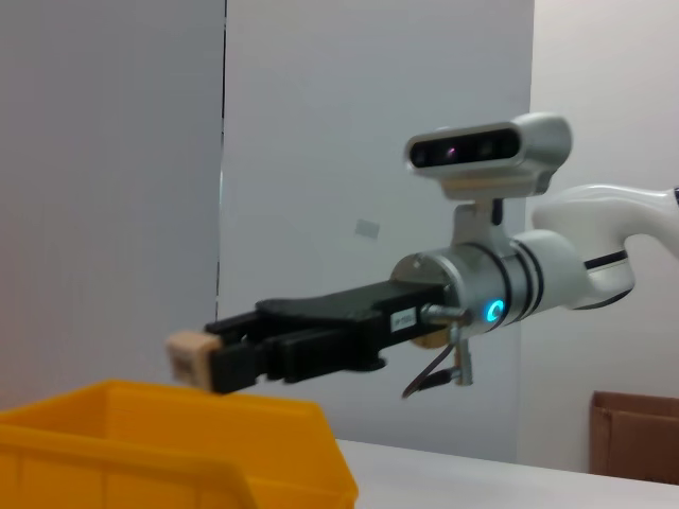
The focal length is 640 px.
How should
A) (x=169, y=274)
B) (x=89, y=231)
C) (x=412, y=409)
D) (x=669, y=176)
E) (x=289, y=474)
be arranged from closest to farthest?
(x=289, y=474)
(x=89, y=231)
(x=169, y=274)
(x=412, y=409)
(x=669, y=176)

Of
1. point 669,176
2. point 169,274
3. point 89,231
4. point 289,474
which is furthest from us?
point 669,176

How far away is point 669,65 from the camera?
7.354 ft

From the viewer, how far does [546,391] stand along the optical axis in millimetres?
2480

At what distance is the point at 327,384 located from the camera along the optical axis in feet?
2.809

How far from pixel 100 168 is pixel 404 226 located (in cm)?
38.0

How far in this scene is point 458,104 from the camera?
2.674ft

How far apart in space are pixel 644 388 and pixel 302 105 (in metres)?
2.086

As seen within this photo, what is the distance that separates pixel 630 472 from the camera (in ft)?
7.670

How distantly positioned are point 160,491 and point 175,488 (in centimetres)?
1.0

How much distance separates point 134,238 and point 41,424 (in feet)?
0.883

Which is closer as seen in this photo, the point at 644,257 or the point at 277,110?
the point at 277,110

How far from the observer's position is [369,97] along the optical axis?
82.8 cm

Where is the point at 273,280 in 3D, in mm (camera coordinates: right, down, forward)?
(-79, 31, 859)

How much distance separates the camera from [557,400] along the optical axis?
8.119 feet

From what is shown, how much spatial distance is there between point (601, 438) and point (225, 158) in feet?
6.867

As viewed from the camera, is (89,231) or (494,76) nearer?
(89,231)

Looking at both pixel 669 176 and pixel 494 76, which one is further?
pixel 669 176

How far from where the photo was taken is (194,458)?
0.359m

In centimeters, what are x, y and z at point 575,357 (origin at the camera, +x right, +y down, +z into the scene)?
(91.9, 38.0, 246.4)

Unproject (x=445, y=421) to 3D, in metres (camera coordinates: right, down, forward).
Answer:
(0.145, 0.212, 0.837)

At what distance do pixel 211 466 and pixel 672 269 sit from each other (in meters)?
2.423

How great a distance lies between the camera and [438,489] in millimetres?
639
